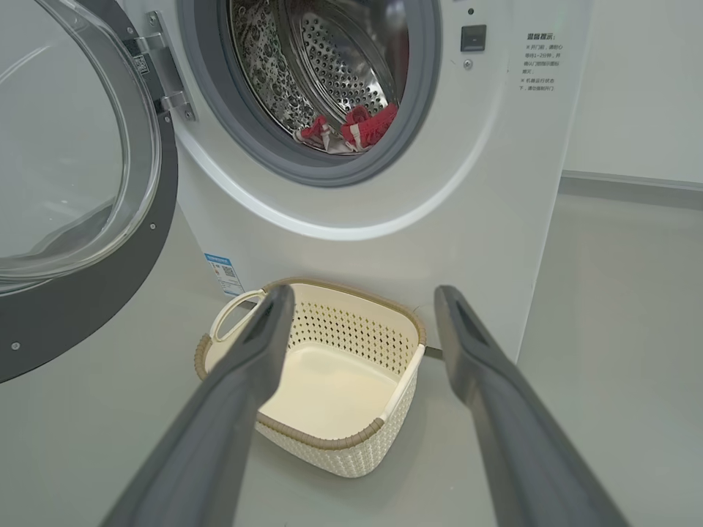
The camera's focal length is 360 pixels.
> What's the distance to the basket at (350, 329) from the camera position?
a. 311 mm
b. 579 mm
b.
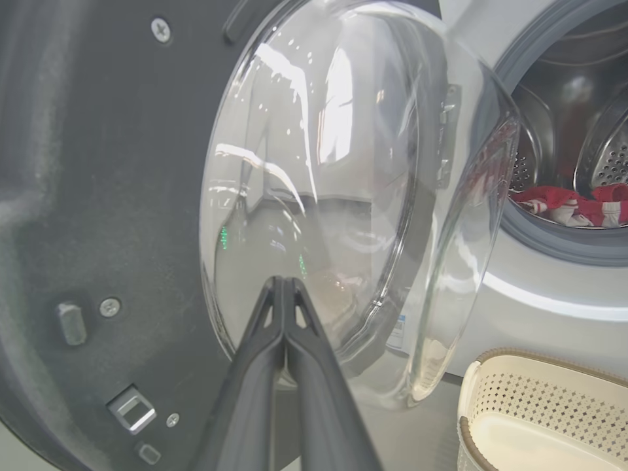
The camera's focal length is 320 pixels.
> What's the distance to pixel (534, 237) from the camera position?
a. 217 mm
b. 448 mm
b.
